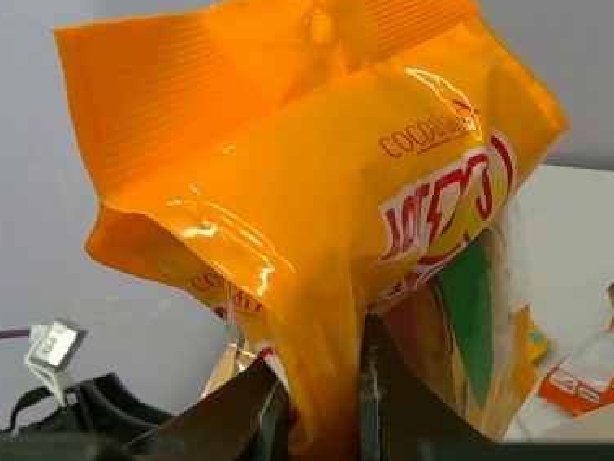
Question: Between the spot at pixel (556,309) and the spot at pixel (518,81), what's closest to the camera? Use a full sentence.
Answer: In the comparison between the spot at pixel (556,309) and the spot at pixel (518,81), the closer to the camera is the spot at pixel (518,81).

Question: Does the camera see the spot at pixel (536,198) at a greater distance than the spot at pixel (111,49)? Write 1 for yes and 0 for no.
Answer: 1

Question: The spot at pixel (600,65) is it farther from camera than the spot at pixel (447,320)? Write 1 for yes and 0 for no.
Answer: 1

